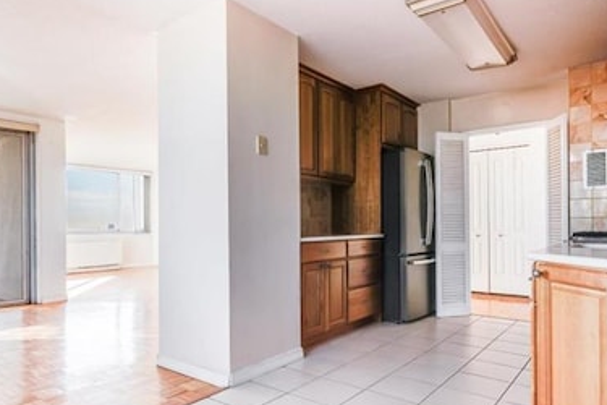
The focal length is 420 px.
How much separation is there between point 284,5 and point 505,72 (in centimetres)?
236

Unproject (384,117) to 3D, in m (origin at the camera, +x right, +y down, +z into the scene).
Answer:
(0.84, -0.87, 4.49)

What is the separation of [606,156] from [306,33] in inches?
103

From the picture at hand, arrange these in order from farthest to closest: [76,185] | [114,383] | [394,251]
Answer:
[76,185] > [394,251] > [114,383]

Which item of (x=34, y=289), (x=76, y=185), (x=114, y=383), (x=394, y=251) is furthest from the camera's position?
(x=76, y=185)

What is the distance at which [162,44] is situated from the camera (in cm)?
307

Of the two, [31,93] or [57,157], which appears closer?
[31,93]

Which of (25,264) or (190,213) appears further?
(25,264)

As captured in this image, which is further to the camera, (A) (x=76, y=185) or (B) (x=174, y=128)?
(A) (x=76, y=185)

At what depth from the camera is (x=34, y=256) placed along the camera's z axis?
5.36m

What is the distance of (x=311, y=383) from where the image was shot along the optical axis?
2.60m

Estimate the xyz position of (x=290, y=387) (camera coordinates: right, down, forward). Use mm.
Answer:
(-81, 1149, 2522)

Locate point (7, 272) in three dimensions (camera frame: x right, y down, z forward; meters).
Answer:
(-3.79, 0.92, 5.32)

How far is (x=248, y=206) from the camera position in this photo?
2.75 meters

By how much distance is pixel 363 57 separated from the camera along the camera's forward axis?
3.69 m

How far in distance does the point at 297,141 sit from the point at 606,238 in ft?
7.58

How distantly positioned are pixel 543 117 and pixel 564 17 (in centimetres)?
160

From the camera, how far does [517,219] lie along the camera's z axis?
18.7ft

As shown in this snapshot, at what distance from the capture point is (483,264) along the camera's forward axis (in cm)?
593

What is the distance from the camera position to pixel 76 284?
7.04 metres

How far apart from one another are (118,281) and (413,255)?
545cm

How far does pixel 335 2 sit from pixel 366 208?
2152 mm

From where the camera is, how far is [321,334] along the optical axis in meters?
3.46
